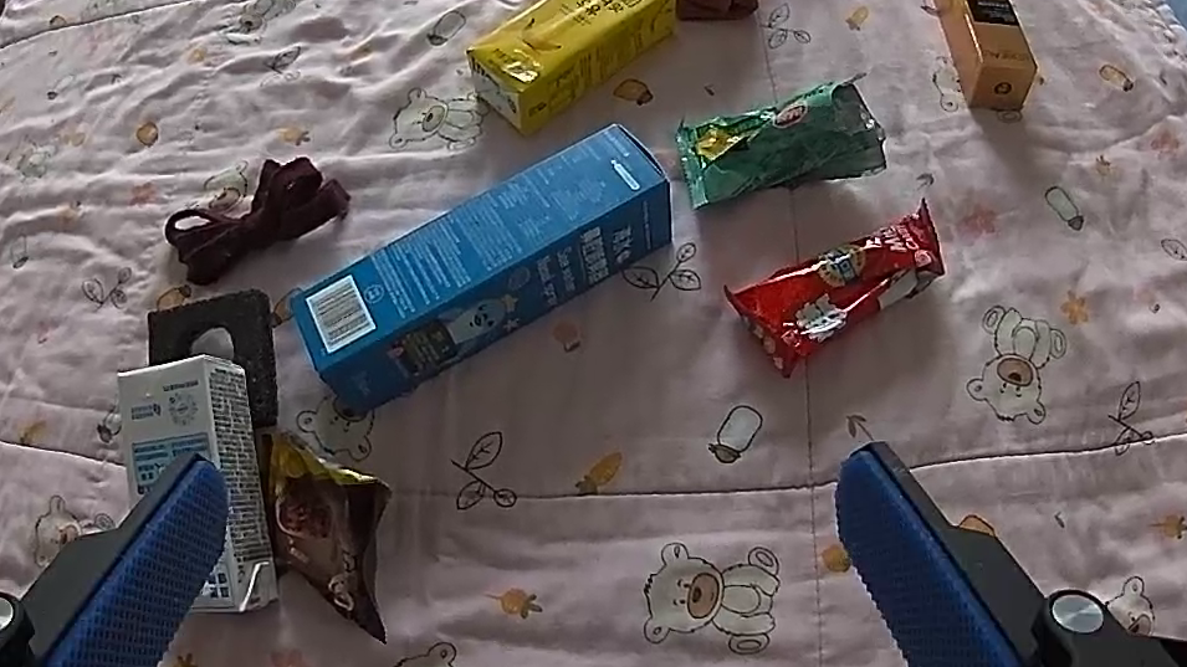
the blue box at 481,263 - width: 0.063 m
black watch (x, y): not visible
